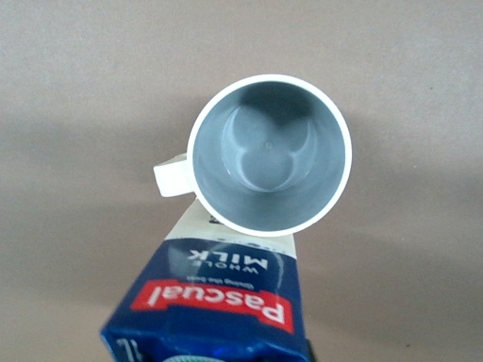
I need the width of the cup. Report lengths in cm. 8.1 centimetres.
